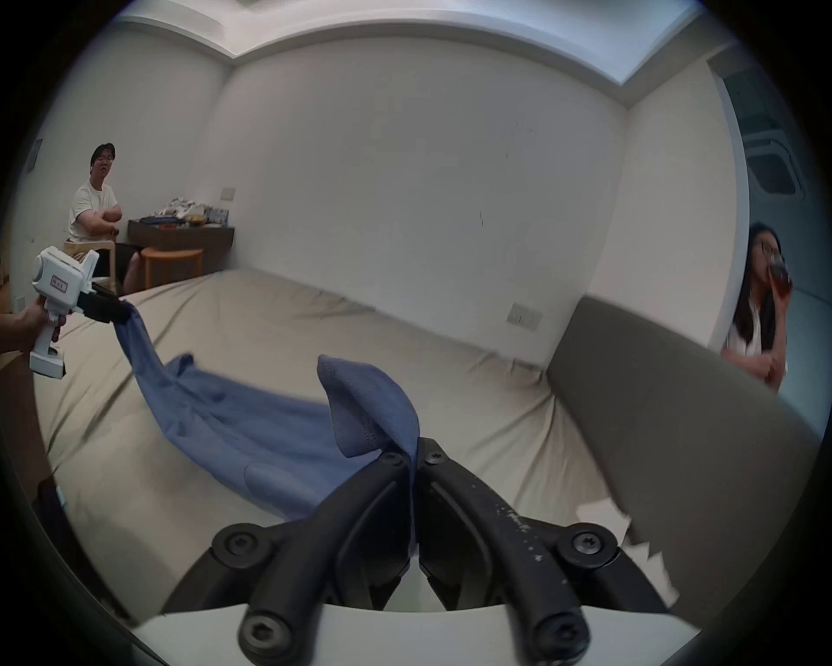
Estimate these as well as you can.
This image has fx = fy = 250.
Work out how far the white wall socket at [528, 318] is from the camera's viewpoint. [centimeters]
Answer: 122.6 centimetres.
